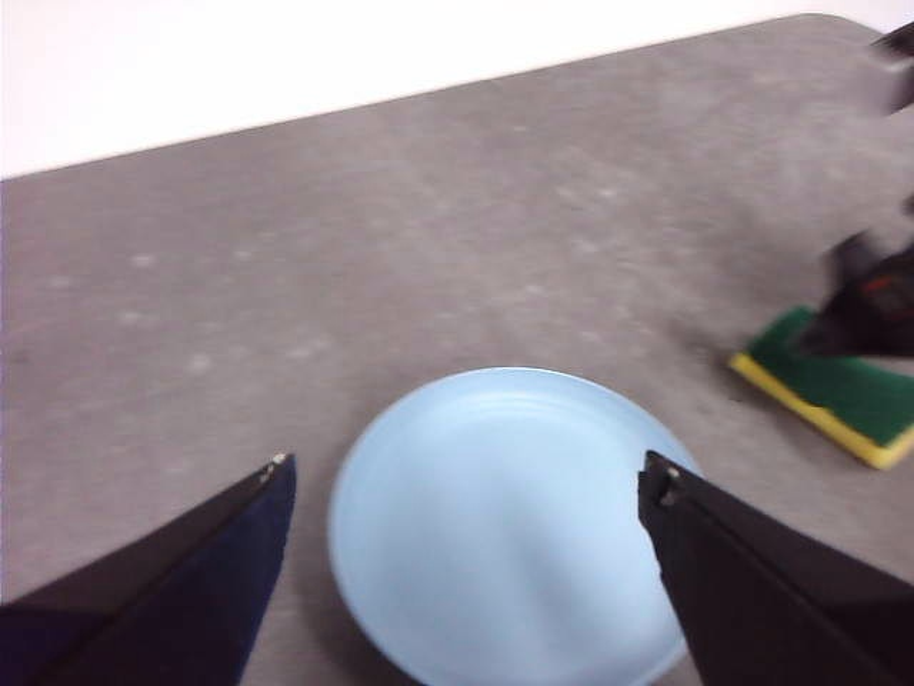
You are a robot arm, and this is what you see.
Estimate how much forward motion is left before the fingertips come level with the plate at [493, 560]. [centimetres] 16.9 centimetres
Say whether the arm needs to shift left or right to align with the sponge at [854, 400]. right
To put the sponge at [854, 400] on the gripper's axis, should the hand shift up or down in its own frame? down
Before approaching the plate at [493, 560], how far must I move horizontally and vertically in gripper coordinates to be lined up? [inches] right 0.5 inches; down 6.2 inches
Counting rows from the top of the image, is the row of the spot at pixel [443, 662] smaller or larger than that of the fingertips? larger
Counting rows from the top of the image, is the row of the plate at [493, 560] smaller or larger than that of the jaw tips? larger
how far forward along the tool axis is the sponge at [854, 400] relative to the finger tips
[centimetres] 23.7 centimetres
